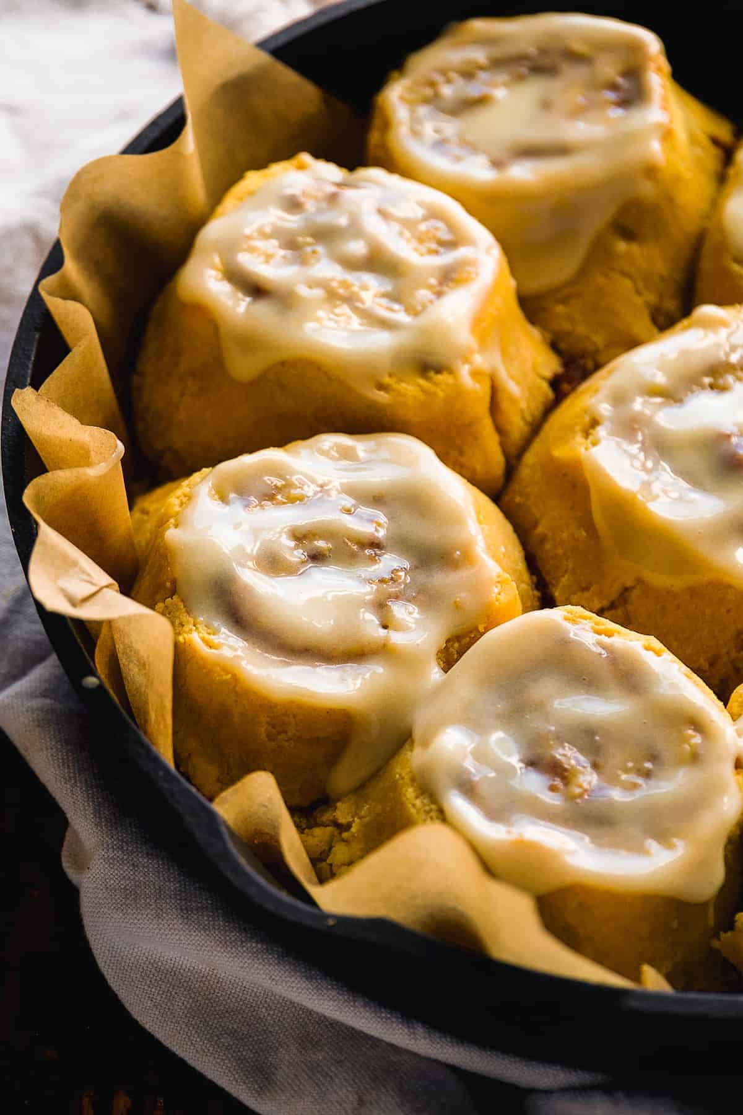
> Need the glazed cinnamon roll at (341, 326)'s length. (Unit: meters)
0.070 m
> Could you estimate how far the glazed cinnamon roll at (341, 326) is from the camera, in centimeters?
33.2 cm
